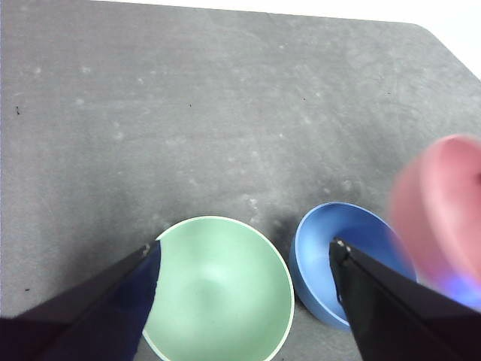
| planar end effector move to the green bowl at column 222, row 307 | left: 0.03 m / down: 0.18 m |
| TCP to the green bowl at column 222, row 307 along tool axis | 0.18 m |
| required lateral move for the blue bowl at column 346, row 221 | right |
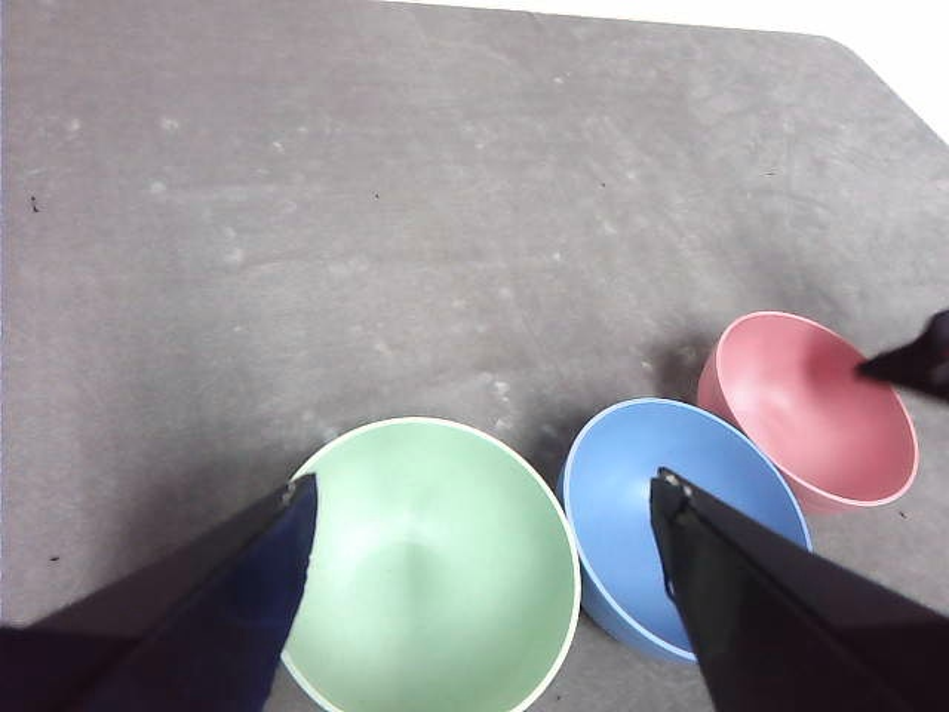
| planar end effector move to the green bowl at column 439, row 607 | left: 0.03 m / down: 0.18 m |
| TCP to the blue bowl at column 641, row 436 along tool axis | 0.27 m |
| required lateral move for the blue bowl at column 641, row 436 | right |
